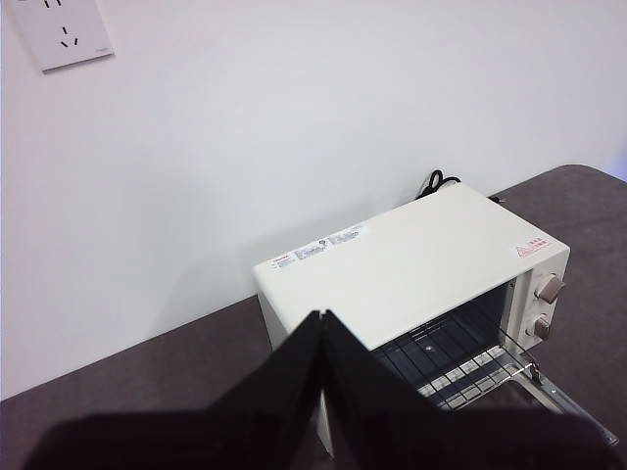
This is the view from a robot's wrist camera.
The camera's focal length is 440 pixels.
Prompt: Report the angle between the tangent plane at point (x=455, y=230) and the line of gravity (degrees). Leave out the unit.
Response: 90

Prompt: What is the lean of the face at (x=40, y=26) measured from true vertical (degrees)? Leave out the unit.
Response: 2

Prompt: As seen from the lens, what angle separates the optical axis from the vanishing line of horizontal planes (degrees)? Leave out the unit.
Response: 36

